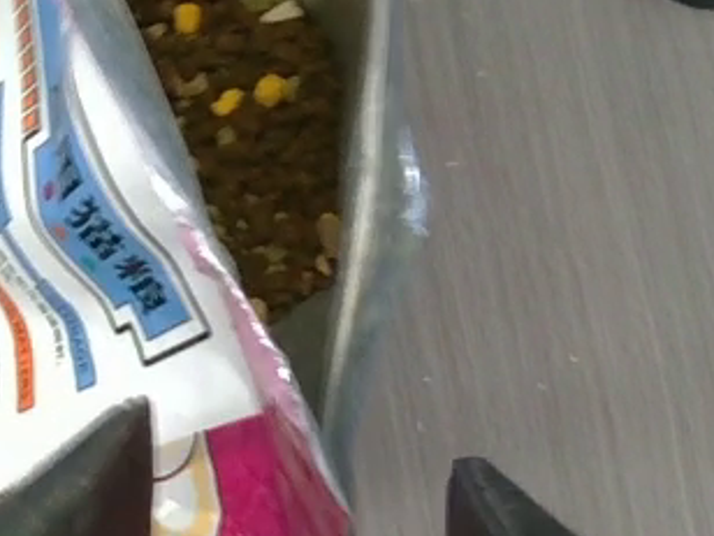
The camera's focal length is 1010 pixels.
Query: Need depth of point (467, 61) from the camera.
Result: 0.505 meters
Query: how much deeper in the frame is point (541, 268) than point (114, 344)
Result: 0.294 meters
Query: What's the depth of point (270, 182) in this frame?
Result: 0.312 meters
